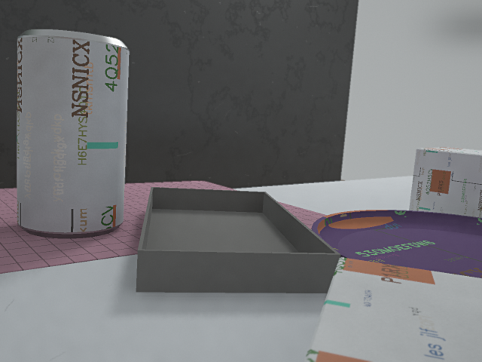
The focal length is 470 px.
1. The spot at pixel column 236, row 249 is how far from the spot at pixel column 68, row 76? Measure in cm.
13.9
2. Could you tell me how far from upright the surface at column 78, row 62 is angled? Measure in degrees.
0
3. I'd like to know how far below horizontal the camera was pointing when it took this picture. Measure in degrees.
8
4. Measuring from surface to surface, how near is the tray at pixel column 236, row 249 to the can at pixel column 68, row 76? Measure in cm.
1.6
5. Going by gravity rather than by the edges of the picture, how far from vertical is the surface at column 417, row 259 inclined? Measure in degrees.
90
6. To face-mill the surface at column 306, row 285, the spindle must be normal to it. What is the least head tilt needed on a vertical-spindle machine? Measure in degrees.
90
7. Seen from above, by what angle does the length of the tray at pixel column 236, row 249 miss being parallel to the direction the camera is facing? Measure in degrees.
9
